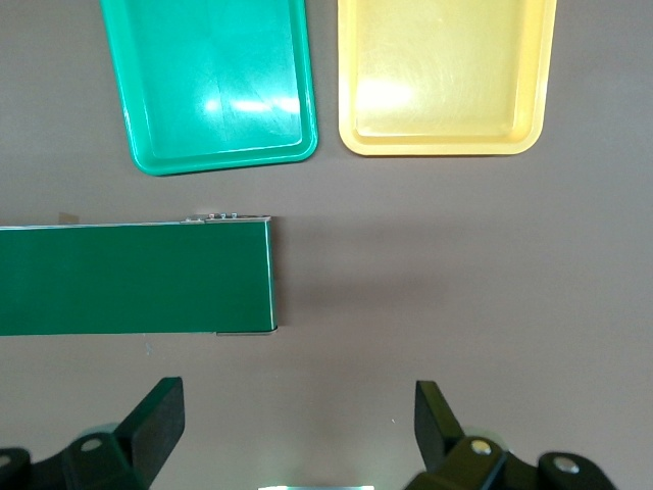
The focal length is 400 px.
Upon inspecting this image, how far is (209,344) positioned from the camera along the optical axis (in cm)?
61.8

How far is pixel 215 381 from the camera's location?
0.633 metres

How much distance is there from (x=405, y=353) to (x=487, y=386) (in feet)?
0.475

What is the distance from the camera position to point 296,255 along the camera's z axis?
58.3cm

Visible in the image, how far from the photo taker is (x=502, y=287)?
58.8 centimetres

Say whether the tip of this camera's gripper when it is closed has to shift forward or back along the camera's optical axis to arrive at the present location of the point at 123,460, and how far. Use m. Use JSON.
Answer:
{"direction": "back", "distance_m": 0.059}

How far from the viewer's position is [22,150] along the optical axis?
21.84 inches

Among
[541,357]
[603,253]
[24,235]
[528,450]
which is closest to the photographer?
[24,235]

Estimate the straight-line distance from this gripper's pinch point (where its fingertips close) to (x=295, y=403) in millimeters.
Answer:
516

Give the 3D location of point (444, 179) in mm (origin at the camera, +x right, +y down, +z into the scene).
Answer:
(162, -95, 554)

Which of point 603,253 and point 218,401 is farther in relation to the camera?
point 218,401

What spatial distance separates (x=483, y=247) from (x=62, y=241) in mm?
575

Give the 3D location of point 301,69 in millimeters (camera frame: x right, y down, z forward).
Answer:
(-36, -230, 512)

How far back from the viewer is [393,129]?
53.8 cm

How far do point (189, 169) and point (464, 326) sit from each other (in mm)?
463

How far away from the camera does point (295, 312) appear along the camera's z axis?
0.603 meters

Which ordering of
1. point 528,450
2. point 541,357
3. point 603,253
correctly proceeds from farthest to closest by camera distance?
point 528,450 > point 541,357 > point 603,253

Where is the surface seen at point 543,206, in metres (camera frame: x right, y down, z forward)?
(0.305, -0.057, 0.559)

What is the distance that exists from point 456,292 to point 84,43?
623 mm

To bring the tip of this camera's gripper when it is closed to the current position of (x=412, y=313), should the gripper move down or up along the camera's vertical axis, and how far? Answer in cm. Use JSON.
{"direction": "down", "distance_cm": 4.2}

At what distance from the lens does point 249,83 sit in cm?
52.8

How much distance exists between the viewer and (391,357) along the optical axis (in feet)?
2.027

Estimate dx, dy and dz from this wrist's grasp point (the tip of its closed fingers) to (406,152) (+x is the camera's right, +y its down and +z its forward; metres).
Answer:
(0.114, -0.185, 0.362)

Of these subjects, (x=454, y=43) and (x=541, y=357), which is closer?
(x=454, y=43)

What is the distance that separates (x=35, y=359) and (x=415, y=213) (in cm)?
64.3

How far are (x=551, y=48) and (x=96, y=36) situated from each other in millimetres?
600

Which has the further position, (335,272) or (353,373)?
(353,373)
